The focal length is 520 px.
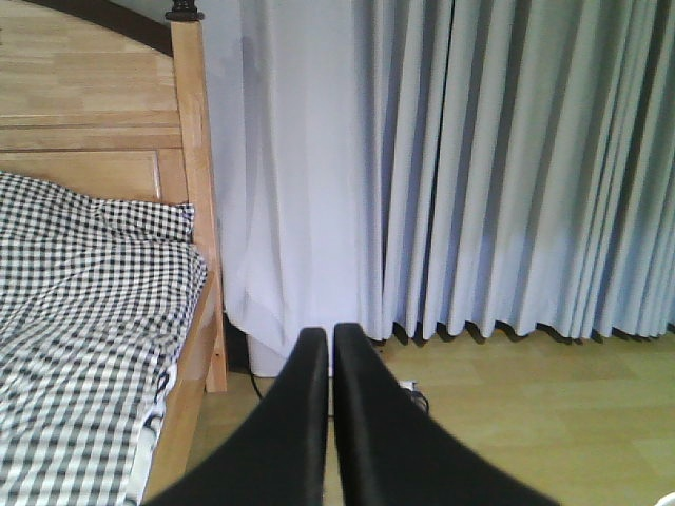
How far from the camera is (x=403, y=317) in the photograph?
70.15 inches

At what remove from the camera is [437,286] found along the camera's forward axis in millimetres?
1707

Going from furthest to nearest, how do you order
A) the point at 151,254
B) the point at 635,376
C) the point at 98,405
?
the point at 635,376, the point at 151,254, the point at 98,405

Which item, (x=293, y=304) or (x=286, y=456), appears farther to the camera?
(x=293, y=304)

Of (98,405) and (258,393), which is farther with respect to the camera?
(258,393)

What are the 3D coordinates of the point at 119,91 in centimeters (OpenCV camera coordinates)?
(-49.0, -32.8, 124.5)

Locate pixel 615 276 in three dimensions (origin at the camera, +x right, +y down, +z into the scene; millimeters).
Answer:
(946, 155, 1726)

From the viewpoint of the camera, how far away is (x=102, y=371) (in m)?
0.745

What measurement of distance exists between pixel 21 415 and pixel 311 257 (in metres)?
0.915

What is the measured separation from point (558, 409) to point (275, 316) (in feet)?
2.809

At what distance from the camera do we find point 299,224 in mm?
1452

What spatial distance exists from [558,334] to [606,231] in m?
0.427

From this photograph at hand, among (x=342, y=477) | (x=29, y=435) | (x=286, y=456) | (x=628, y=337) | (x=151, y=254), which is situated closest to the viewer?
(x=286, y=456)

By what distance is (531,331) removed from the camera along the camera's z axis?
1.813 metres

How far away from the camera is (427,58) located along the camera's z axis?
1485 mm

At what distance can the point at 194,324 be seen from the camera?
1.135 meters

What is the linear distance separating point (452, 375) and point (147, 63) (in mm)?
1254

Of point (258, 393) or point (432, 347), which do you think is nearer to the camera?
point (258, 393)

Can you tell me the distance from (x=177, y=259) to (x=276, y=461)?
113.7 cm

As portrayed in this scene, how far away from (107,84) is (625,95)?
4.676 feet

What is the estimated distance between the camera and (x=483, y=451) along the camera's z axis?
1.364m

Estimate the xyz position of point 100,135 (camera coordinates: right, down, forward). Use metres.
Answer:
(-0.547, -0.228, 1.273)

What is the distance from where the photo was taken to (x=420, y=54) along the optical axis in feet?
4.811
